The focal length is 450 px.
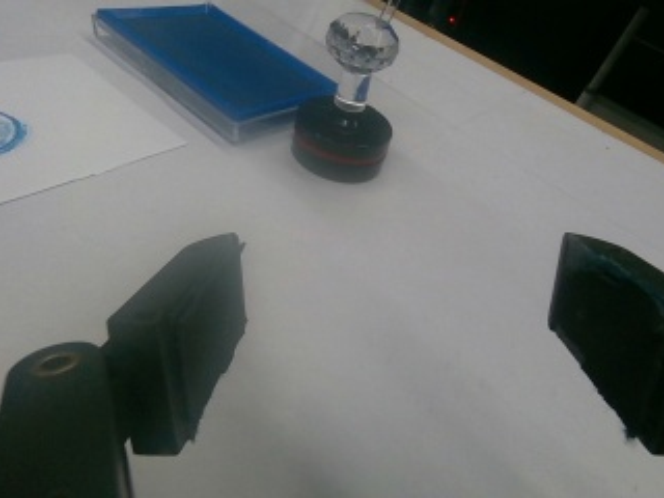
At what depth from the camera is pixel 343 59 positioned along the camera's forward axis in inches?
8.12

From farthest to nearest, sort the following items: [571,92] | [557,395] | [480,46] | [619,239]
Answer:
[480,46] > [571,92] > [619,239] > [557,395]

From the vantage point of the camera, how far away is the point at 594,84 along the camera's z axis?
145.6cm

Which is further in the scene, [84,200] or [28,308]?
[84,200]

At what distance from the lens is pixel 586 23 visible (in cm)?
147.0

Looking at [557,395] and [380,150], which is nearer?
[557,395]

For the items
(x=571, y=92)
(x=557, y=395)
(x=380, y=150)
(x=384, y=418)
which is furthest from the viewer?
(x=571, y=92)

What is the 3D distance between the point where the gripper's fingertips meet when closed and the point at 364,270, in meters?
0.09

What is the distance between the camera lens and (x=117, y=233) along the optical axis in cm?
18.2

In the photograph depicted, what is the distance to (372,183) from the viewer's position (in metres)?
0.25

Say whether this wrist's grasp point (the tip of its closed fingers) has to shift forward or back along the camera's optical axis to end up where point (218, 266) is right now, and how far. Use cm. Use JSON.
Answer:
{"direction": "back", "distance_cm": 2.8}

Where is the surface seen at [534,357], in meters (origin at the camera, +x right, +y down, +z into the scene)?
(0.085, 0.046, 0.184)

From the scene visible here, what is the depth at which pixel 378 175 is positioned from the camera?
255mm

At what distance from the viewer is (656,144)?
143.0cm

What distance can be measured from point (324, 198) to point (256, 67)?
112mm

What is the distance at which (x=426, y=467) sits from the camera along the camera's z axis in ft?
0.46

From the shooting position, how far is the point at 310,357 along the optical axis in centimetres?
16.1

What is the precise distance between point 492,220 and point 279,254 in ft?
0.42

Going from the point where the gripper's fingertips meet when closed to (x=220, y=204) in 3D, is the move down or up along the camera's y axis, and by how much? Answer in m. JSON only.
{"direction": "up", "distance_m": 0.027}

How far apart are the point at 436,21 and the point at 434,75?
1764mm

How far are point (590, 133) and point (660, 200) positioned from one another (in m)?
0.09

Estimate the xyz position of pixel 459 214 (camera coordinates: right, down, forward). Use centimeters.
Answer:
(7.1, -1.9, 24.5)

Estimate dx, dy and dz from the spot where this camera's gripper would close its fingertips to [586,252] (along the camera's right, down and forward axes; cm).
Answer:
(3.2, -0.6, -2.8)

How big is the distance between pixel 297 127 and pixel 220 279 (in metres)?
0.17

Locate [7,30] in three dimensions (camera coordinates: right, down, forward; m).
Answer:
(-0.188, -0.127, 0.274)

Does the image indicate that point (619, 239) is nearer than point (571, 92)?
Yes

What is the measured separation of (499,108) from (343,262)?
24.9cm
